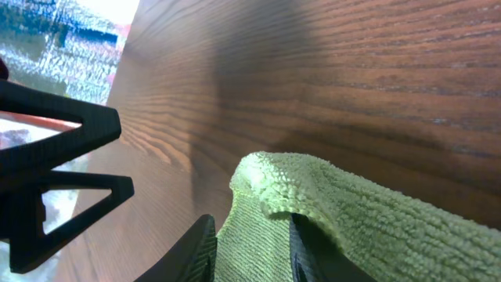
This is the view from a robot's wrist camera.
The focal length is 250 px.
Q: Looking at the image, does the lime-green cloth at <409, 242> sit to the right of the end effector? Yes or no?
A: yes
